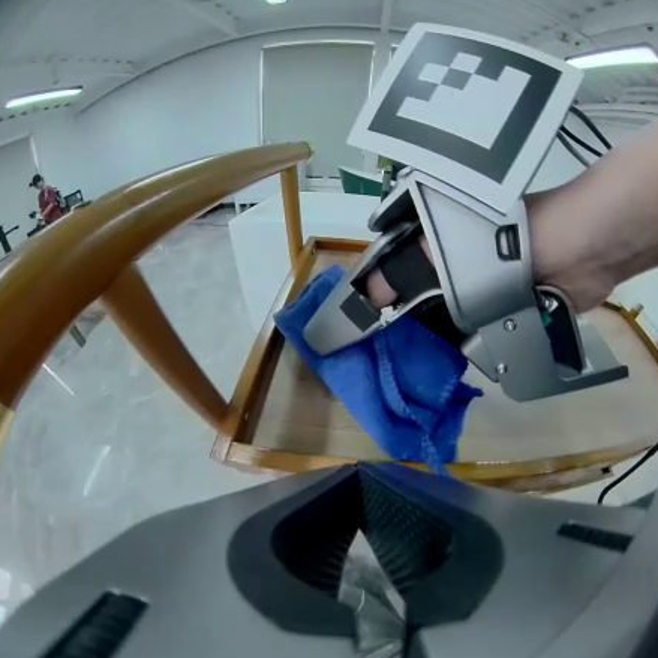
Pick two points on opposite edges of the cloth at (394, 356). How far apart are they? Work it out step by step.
Real size ≈ 7.2 cm
Opposite edges: (345, 406), (425, 327)
Size in the image = √((425 - 345)² + (406 - 327)²) = 112 px
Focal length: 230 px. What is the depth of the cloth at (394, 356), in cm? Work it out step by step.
Depth = focal length · real size / size in the image = 230 · 7.2 / 112 = 14.8 cm
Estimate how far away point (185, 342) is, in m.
1.055
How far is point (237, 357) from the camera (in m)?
1.027
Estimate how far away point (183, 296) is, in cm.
134.0
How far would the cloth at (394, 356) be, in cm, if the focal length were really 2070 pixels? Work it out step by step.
Depth = focal length · real size / size in the image = 2070 · 7.2 / 112 = 133.1 cm
